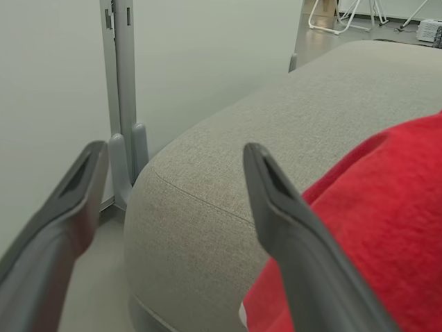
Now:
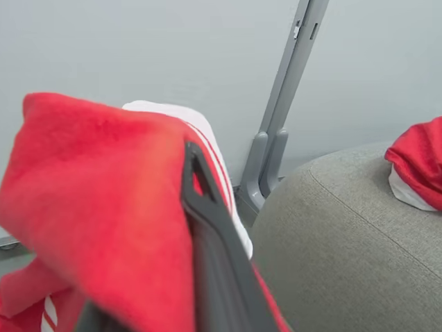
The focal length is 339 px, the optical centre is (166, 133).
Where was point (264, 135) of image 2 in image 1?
[119, 136]
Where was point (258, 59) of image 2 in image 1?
[77, 60]
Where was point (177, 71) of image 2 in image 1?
out of view
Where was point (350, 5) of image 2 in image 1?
out of view
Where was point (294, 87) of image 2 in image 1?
[131, 77]
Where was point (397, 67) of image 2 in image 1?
[227, 29]
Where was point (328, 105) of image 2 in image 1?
[175, 84]
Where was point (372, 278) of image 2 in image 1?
[233, 267]
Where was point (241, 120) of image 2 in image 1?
[86, 129]
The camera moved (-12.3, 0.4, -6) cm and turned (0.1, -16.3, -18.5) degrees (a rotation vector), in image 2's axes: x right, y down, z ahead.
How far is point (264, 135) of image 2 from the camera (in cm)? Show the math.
Match in image 1: (119, 136)
Lens distortion: small
Corrected for the turn = (119, 136) rotated by (-0.1, 16.3, 18.5) degrees = (216, 137)
Shift in x = 216 − 264 = -48 px
Pixels from centre = 216 − 166 = 50 px
Depth = (focal length × move right − pixels from centre × move ahead) ÷ shift = (339 × (-12.3) − 50 × (-6)) ÷ (-48) = (-4169.7 − (-300)) ÷ (-48) = -3869.7 ÷ (-48) = 80.6 cm
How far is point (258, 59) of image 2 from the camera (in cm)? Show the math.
Match in image 1: (77, 60)
Lens distortion: small
Corrected for the turn = (77, 60) rotated by (-0.1, 16.3, 18.5) degrees = (201, 54)
Shift in x = 201 − 258 = -57 px
Pixels from centre = 201 − 166 = 35 px
Depth = (focal length × move right − pixels from centre × move ahead) ÷ shift = (339 × (-12.3) − 35 × (-6)) ÷ (-57) = (-4169.7 − (-210)) ÷ (-57) = -3959.7 ÷ (-57) = 69.5 cm
